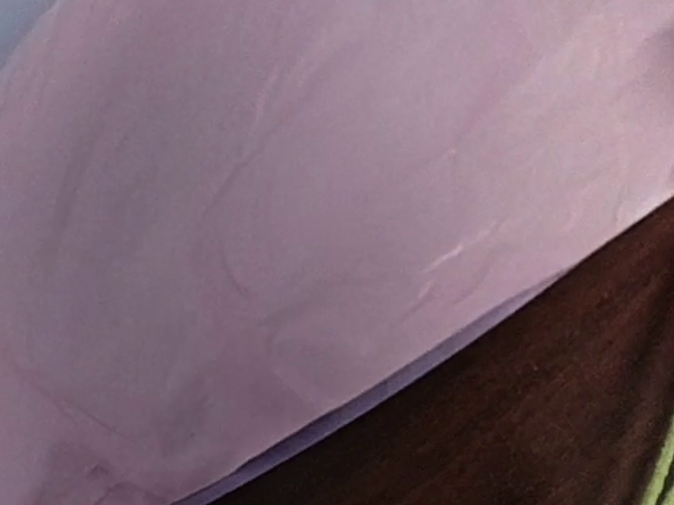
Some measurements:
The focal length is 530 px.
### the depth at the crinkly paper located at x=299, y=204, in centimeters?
roughly 19.6 cm

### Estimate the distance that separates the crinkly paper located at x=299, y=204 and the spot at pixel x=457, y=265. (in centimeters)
roughly 6.3 cm

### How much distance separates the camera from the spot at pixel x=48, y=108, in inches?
roughly 9.5 in

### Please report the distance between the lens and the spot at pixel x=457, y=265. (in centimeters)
roughly 16.7 cm

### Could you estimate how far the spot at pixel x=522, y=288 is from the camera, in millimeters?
roughly 158 mm

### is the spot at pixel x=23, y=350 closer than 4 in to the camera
no

